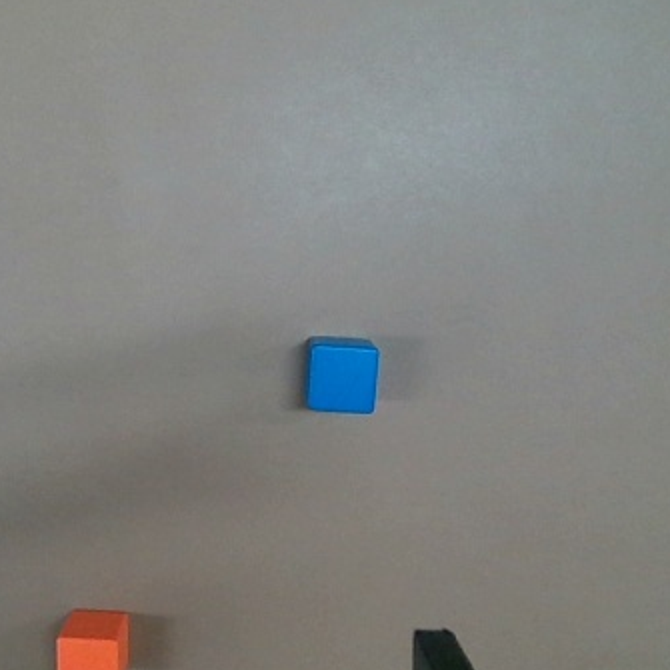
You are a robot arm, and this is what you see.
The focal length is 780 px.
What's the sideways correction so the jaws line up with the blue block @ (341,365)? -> Right by 3.6 in
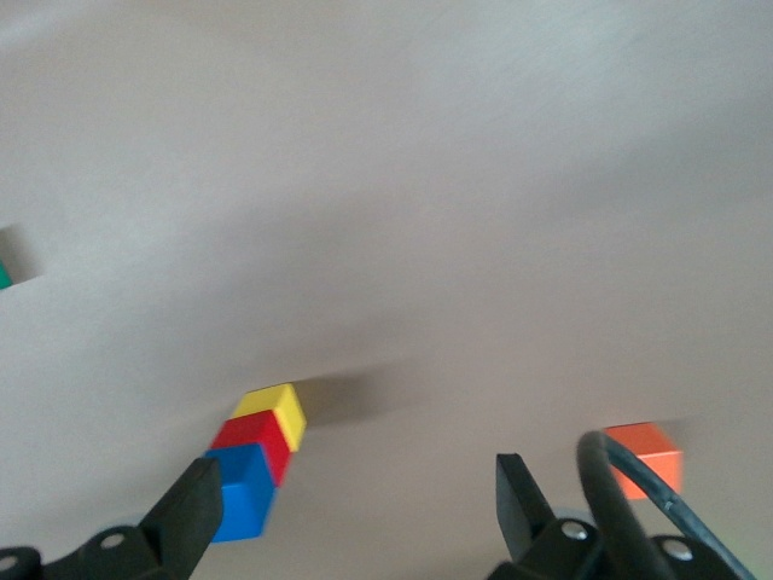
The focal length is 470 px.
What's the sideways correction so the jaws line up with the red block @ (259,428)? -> Left by 3.8 in
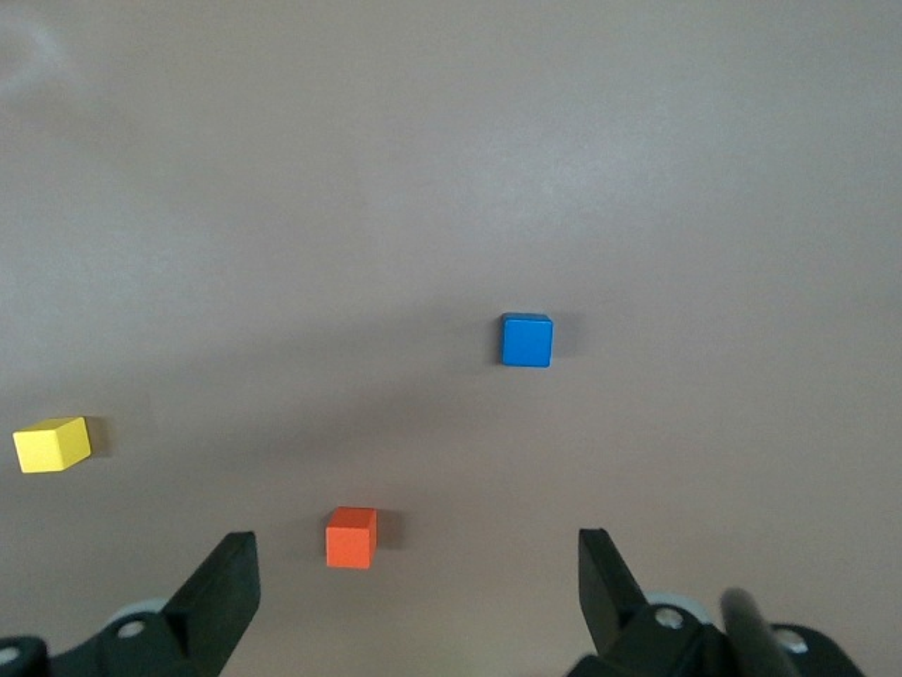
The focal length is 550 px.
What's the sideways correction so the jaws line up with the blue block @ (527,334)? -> Right by 3.5 in
